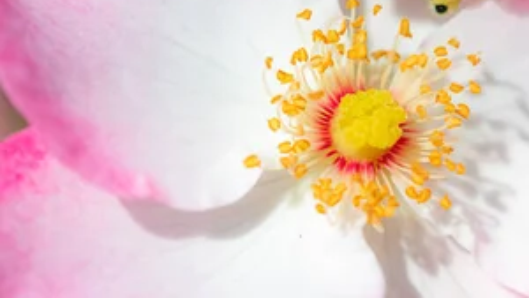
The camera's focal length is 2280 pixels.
the yellow flower center at [371, 117] depth from viewpoint - 17.0 centimetres.
the yellow flower center at [371, 117] span across - 1.5 centimetres.
